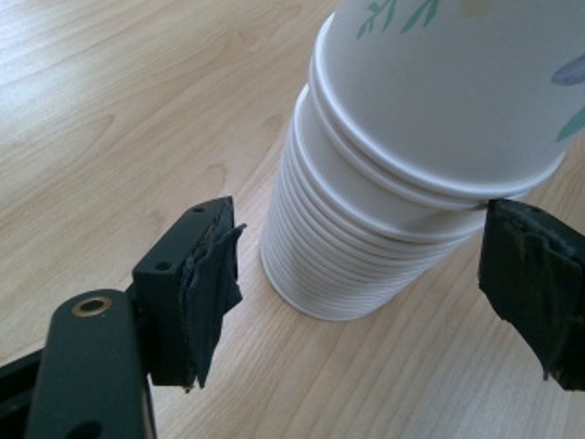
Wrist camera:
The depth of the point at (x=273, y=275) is 7 inches.
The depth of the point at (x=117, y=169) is 8 inches.
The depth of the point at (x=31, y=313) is 7 inches.
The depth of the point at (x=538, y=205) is 9 inches.
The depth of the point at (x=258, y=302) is 7 inches.
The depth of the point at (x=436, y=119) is 3 inches.
